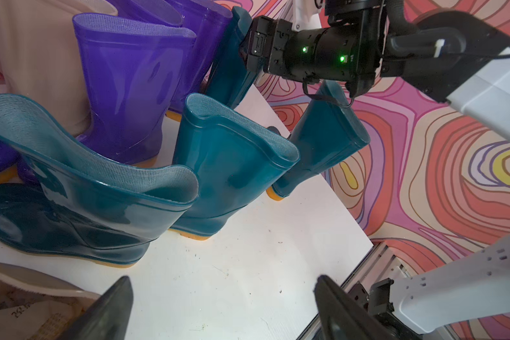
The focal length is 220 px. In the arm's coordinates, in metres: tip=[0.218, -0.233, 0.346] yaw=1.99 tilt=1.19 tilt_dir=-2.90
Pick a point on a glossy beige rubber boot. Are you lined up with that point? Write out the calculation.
Glossy beige rubber boot: pixel (30, 6)
Going straight down, the gripper lands at: (134, 335)
Error right in the picture ≈ -0.228 m
Error up in the picture ≈ 0.297 m
Picture right, in the arm's axes = (cos(yaw), sin(yaw)) = (cos(1.99), sin(1.99)) = (-0.407, 0.913)
Picture up, in the arm's axes = (-sin(yaw), cos(yaw)) = (-0.913, -0.407)
Move = error right × picture right + error up × picture up = -0.228 × (-0.407, 0.913) + 0.297 × (-0.913, -0.407) = (-0.178, -0.329) m
Goal = tip + move = (0.218, -0.233) + (-0.178, -0.329) = (0.040, -0.562) m
Distance to move = √((-0.178)² + (-0.329)²) = 0.374 m
Lined up (within 0.02 m)? 0.374 ≥ 0.02, so no
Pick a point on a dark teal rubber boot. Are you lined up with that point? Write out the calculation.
Dark teal rubber boot: pixel (238, 157)
Going straight down, the gripper lands at: (134, 335)
Error right in the picture ≈ 0.064 m
Error up in the picture ≈ 0.170 m
Picture right, in the arm's axes = (cos(yaw), sin(yaw)) = (cos(1.99), sin(1.99)) = (-0.407, 0.913)
Picture up, in the arm's axes = (-sin(yaw), cos(yaw)) = (-0.913, -0.407)
Move = error right × picture right + error up × picture up = 0.064 × (-0.407, 0.913) + 0.170 × (-0.913, -0.407) = (-0.181, -0.011) m
Goal = tip + move = (0.218, -0.233) + (-0.181, -0.011) = (0.037, -0.244) m
Distance to move = √((-0.181)² + (-0.011)²) = 0.181 m
Lined up (within 0.02 m)? 0.181 ≥ 0.02, so no
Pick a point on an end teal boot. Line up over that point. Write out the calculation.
End teal boot: pixel (330, 134)
Going straight down, the gripper lands at: (134, 335)
Error right in the picture ≈ 0.268 m
Error up in the picture ≈ 0.291 m
Picture right, in the arm's axes = (cos(yaw), sin(yaw)) = (cos(1.99), sin(1.99)) = (-0.407, 0.913)
Picture up, in the arm's axes = (-sin(yaw), cos(yaw)) = (-0.913, -0.407)
Move = error right × picture right + error up × picture up = 0.268 × (-0.407, 0.913) + 0.291 × (-0.913, -0.407) = (-0.375, 0.126) m
Goal = tip + move = (0.218, -0.233) + (-0.375, 0.126) = (-0.157, -0.107) m
Distance to move = √((-0.375)² + 0.126²) = 0.396 m
Already lined up (within 0.02 m)? 0.396 ≥ 0.02, so no
